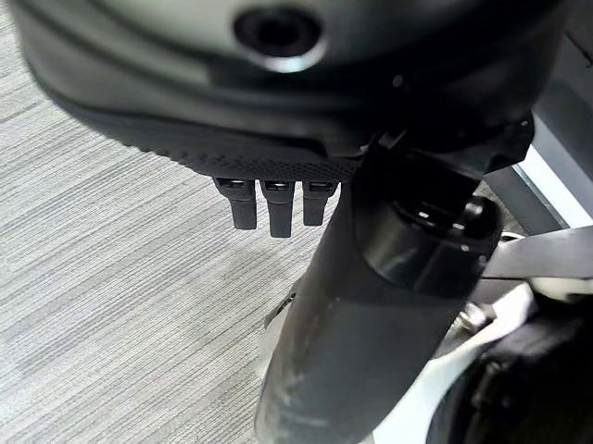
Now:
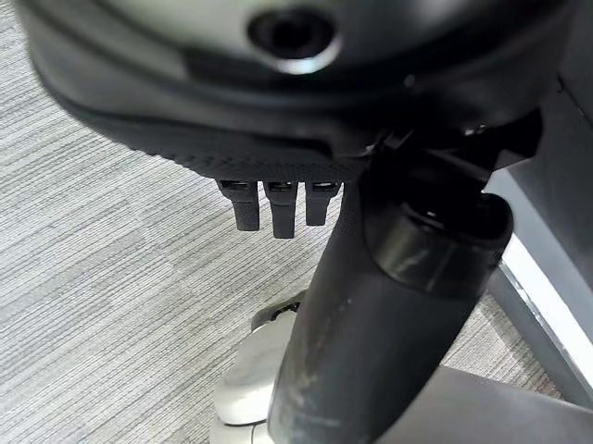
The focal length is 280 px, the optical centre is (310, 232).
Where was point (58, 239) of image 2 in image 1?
[191, 191]
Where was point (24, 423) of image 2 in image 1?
[164, 330]
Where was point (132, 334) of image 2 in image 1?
[246, 263]
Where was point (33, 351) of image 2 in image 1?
[174, 273]
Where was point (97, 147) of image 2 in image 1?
hidden
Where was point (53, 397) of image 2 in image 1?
[188, 309]
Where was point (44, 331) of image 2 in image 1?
[182, 259]
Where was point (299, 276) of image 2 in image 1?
hidden
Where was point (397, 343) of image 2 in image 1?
on the gripper
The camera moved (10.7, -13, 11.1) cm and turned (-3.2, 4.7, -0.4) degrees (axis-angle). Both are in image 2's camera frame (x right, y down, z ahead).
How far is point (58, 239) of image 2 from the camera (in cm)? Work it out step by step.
Match in image 1: (191, 191)
Lens distortion: small
Without the rotation = (191, 191) rotated by (3.2, -4.7, 0.4) degrees = (162, 172)
Shift in x = 162 − 58 = 104 px
Pixels from centre = 162 − 310 = -148 px
Depth = (focal length × move right − pixels from centre × move ahead) / shift = (280 × 10.7 − (-148) × 11.1) / 104 = (2996 − (-1642.8)) / 104 = 4638.8 / 104 = 44.6 cm
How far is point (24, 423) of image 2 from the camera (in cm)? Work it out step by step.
Match in image 1: (164, 330)
Lens distortion: too large to triangulate
Estimated depth ≈ 40.1 cm
